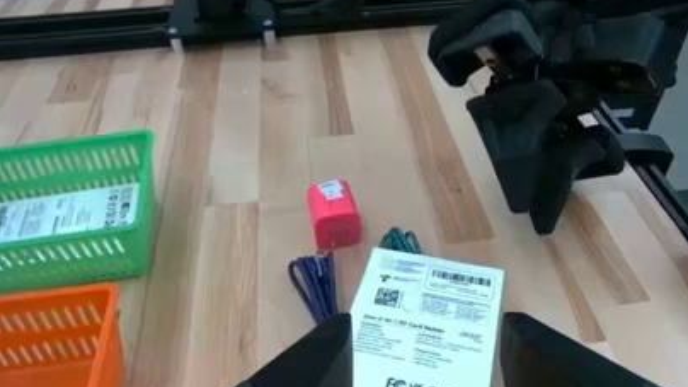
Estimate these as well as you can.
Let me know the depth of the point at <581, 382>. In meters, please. It's about 0.070 m away.
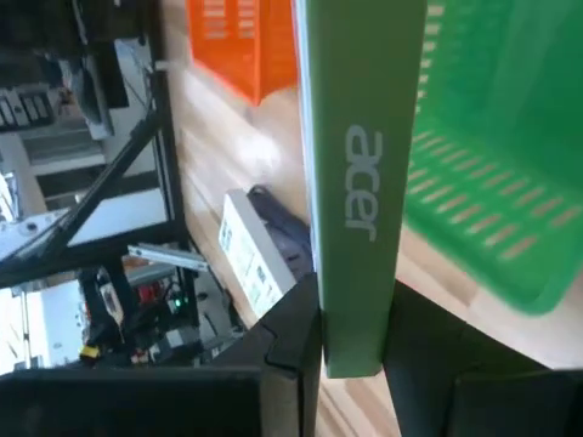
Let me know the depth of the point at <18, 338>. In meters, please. It's about 4.529 m away.
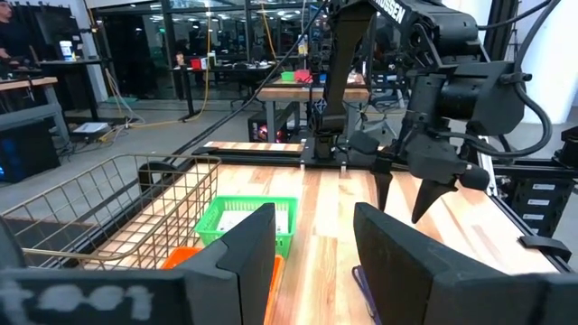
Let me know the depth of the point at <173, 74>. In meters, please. It's about 4.782 m away.
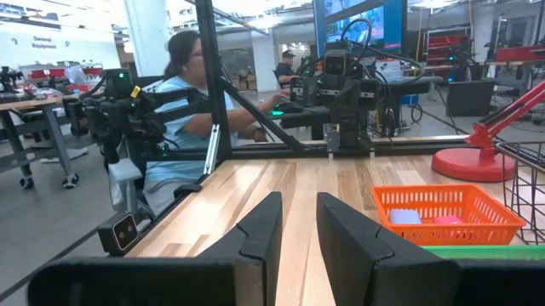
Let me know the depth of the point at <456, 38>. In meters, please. It's about 4.053 m away.
